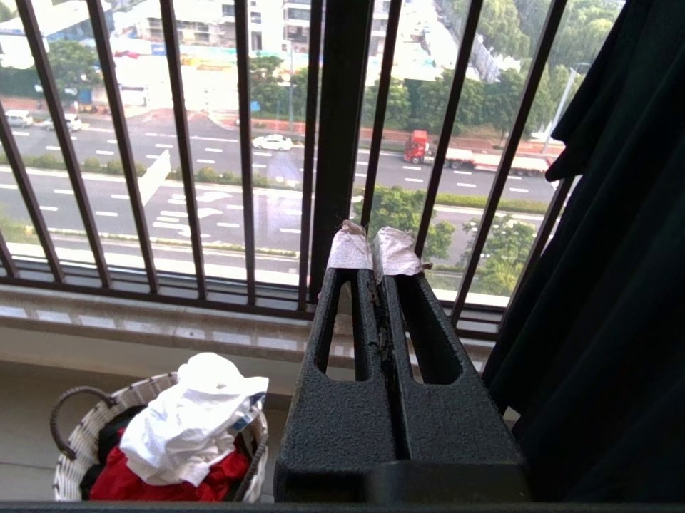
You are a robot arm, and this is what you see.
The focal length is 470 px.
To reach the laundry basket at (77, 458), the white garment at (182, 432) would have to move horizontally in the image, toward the left.
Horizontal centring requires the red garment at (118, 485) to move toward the right.
